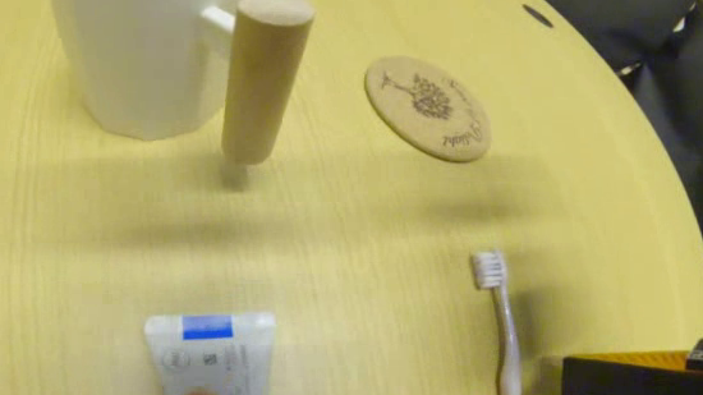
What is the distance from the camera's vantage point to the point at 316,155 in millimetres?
204

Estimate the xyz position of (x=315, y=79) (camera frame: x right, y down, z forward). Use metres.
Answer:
(-0.017, -0.079, 0.235)

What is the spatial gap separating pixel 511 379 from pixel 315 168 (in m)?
0.155

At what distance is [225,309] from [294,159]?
0.293 feet

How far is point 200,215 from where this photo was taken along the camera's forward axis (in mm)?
163

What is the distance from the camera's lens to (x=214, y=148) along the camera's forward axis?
0.183 meters

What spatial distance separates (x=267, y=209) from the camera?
0.177m

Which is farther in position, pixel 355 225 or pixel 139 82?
pixel 355 225

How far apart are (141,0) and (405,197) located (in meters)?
0.157

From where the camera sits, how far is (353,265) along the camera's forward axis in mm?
180

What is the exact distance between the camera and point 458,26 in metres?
0.361

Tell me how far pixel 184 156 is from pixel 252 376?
11.3cm

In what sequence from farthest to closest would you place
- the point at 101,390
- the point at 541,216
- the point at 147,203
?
the point at 541,216
the point at 147,203
the point at 101,390

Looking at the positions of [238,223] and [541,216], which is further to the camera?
[541,216]

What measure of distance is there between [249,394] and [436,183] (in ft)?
0.518

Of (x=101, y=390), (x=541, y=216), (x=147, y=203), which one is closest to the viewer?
(x=101, y=390)

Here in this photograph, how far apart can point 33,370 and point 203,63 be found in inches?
5.93

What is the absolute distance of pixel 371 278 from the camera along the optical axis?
180mm

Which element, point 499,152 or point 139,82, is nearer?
point 139,82

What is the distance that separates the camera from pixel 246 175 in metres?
0.182

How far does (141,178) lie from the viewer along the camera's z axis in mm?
161

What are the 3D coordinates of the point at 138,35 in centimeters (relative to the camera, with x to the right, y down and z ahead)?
(-6.5, -6.7, 11.7)

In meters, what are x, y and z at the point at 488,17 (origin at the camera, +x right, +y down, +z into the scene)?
(0.175, -0.240, 0.415)
